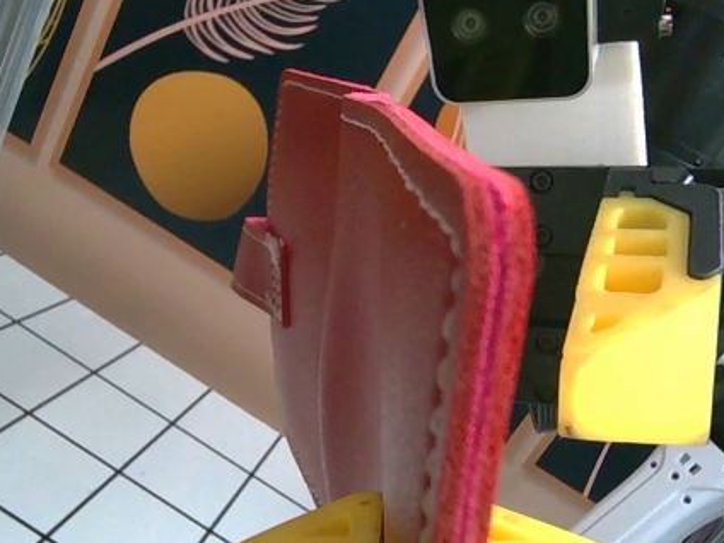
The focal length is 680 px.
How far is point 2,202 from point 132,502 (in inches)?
19.22

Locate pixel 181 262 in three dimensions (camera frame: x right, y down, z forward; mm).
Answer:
(-224, -11, 860)

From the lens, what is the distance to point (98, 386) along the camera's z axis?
2.349ft

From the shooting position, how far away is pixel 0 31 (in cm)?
81.4

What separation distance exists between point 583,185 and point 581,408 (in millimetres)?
80

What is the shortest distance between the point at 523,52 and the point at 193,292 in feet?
2.436

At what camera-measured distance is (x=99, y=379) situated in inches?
28.56

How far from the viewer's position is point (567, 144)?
0.620 feet

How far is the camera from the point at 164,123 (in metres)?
0.825

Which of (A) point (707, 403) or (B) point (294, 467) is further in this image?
(B) point (294, 467)

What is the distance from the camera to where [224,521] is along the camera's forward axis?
25.22 inches

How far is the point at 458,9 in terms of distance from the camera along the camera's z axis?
0.170m

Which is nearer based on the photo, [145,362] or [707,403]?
[707,403]

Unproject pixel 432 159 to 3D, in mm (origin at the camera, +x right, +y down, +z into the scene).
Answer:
(6, -10, 60)

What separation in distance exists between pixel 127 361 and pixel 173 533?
0.243 metres

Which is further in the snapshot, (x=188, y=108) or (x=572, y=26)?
(x=188, y=108)

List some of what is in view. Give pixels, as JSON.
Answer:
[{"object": "card holder", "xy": [405, 352]}]

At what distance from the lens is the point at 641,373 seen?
11.8 cm
